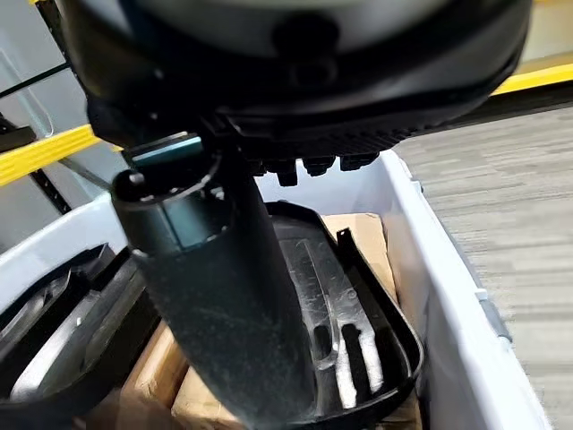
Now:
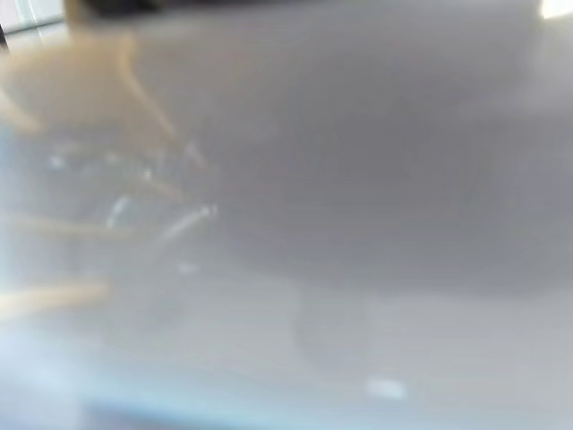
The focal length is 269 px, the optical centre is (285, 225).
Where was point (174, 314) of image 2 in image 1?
out of view
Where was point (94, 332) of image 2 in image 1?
out of view
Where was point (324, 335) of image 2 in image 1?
out of view
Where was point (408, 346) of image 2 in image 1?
out of view
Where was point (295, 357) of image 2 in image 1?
out of view
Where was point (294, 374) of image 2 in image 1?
out of view
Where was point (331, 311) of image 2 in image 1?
out of view
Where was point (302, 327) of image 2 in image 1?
out of view
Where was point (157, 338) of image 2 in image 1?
out of view
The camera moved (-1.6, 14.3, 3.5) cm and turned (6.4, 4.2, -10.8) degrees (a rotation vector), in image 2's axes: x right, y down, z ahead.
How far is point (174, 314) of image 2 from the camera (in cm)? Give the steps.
Match in image 1: out of view, so can't triangulate
Depth ≈ 8.2 cm
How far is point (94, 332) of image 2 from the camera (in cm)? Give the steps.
Match in image 1: out of view, so can't triangulate
Depth ≈ 8.3 cm
